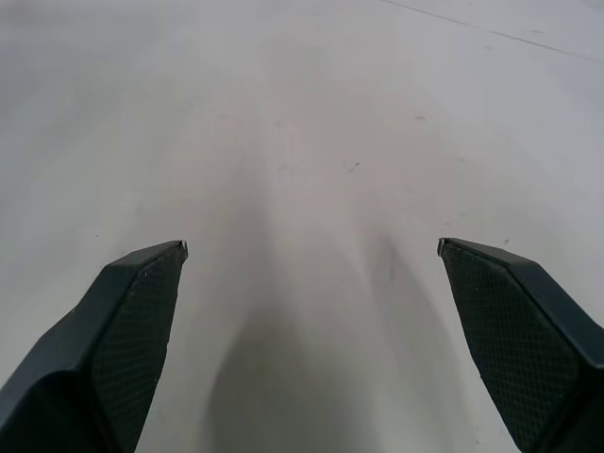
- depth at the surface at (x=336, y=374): 11 centimeters
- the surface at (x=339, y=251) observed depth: 14 centimeters
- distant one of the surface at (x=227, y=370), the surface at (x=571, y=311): the surface at (x=227, y=370)
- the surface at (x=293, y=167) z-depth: 17 centimeters
